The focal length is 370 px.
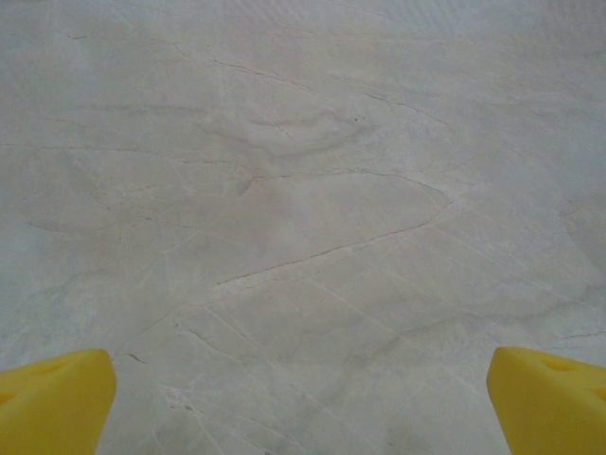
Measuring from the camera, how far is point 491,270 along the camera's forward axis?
16.1cm

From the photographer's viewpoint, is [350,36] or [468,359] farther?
[350,36]

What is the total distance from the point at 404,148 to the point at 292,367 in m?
0.13

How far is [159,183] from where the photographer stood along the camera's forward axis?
18.1 cm

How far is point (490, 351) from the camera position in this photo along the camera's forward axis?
141 millimetres

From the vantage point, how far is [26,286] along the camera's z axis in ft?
0.48

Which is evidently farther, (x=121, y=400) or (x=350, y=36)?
(x=350, y=36)

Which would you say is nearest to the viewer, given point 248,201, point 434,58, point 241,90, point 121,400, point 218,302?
point 121,400

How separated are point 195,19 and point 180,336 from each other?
236 mm

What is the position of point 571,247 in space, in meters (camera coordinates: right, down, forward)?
(0.126, 0.009, 0.170)

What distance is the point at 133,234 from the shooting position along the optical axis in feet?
0.54

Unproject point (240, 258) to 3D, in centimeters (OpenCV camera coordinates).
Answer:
(-2.4, 1.3, 15.9)

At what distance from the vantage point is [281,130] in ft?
0.68

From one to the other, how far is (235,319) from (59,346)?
6.5 centimetres

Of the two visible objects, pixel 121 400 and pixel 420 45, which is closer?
pixel 121 400

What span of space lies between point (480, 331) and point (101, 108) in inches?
8.78

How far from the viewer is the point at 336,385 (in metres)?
0.13

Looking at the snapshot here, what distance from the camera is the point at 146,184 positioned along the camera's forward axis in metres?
0.18

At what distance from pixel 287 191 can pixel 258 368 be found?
83mm

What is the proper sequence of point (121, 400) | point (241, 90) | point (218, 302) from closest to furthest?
1. point (121, 400)
2. point (218, 302)
3. point (241, 90)

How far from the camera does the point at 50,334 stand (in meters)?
0.14

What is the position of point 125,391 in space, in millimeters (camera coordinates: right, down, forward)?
(-60, 56, 128)

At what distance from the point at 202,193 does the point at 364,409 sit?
4.59 inches
